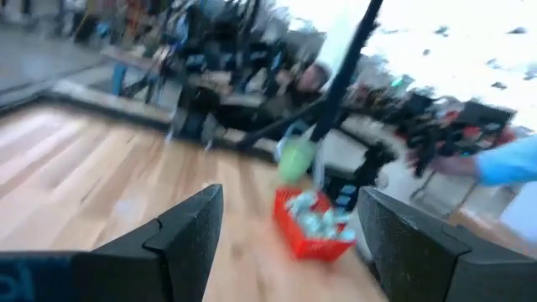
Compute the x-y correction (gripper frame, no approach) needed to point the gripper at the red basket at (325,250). right by 8.2 cm, down by 25.6 cm
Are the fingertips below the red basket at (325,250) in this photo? no
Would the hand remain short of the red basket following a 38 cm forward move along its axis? no
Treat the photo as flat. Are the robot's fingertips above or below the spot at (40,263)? above
